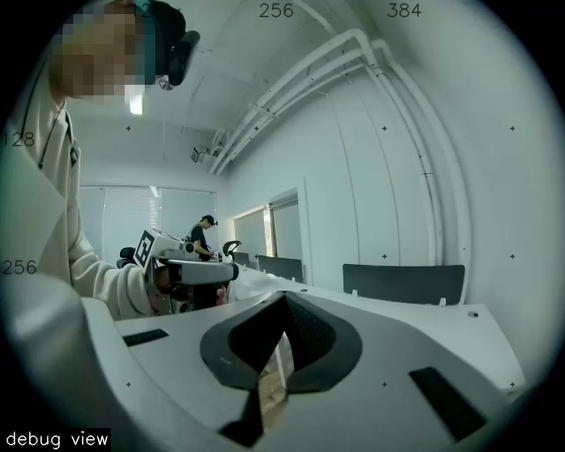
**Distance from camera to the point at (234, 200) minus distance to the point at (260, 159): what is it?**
~0.71 metres

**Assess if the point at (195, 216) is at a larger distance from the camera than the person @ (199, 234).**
Yes

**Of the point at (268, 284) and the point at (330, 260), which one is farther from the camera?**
The point at (268, 284)

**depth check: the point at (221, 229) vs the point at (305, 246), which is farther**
The point at (221, 229)

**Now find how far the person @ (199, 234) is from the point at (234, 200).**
~1.09 metres

